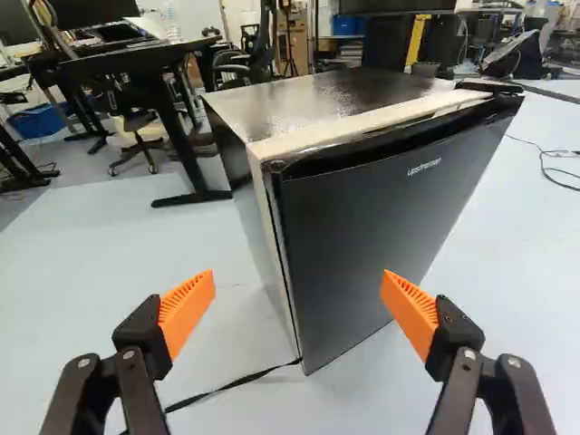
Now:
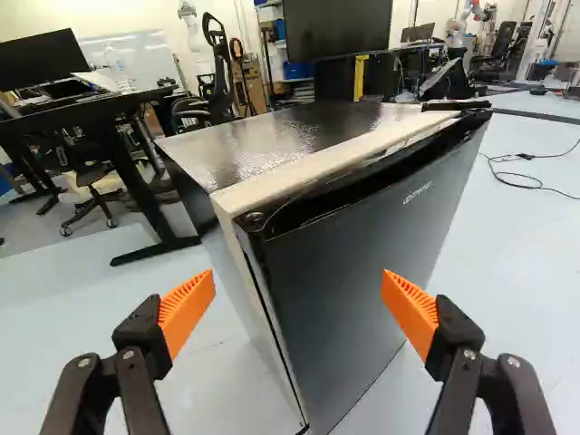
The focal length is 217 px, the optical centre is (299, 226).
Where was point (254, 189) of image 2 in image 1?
[281, 143]
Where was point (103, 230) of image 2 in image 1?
[145, 175]
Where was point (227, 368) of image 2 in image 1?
[242, 305]
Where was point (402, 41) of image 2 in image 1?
[474, 1]
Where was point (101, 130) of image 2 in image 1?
[149, 78]
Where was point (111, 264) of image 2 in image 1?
[152, 205]
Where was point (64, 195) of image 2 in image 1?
[111, 138]
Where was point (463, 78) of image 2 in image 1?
[537, 55]
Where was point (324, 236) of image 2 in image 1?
[332, 188]
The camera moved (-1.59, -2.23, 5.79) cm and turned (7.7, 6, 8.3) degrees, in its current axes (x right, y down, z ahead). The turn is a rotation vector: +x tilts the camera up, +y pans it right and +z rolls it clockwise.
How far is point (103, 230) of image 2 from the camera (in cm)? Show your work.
In image 1: (145, 175)
Lens distortion: small
Without the rotation = (145, 175) rotated by (-7.7, -6, -8.3) degrees = (107, 228)
Disparity in x = 107 - 103 = 4 px, too small to triangulate
Depth by eye ≈ 172.1 cm
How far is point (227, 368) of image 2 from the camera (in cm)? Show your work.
In image 1: (242, 305)
Lens distortion: small
Without the rotation = (242, 305) rotated by (-7.7, -6, -8.3) degrees = (228, 353)
Disparity in y = 353 - 368 = -15 px
Pixels from centre = 353 - 226 = 127 px
Depth = (focal length * move down - pixels from centre * move ahead) / disparity = (217 * (-2.23) - 127 * 5.79) / (-15) = (-483.91 - 735.33) / (-15) = -1219.24 / (-15) = 81.3 cm
